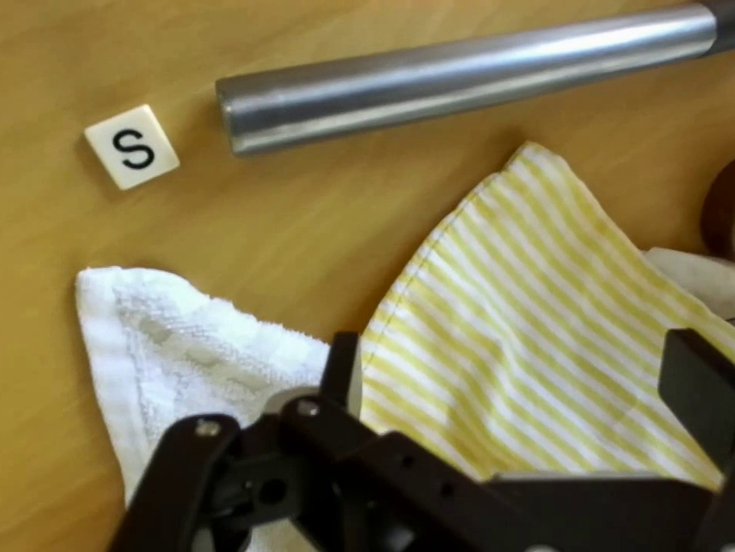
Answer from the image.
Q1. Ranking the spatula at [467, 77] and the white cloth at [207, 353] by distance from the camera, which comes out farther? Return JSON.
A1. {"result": "white cloth"}

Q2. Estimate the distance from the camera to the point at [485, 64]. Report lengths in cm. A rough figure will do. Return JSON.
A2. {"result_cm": 16}

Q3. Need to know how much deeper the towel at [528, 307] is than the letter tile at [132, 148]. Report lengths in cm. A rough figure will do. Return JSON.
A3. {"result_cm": 5}

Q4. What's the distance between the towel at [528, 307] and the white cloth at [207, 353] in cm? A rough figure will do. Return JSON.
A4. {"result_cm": 12}

